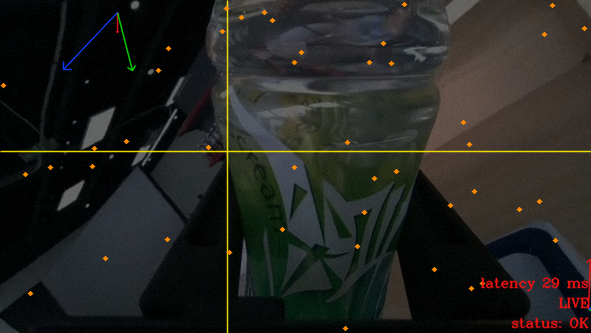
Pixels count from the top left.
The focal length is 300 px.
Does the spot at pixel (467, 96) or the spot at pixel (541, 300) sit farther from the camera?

the spot at pixel (467, 96)

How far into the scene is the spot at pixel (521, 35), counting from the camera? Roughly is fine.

roughly 393 mm

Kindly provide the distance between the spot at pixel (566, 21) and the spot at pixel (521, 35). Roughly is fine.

roughly 44 mm

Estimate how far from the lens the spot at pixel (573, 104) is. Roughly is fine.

roughly 342 mm

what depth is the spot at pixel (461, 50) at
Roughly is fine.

roughly 425 mm

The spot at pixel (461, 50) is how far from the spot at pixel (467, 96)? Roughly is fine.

roughly 72 mm

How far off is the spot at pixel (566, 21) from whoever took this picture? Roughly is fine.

roughly 370 mm

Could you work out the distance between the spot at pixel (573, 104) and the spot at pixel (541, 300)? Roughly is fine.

roughly 302 mm

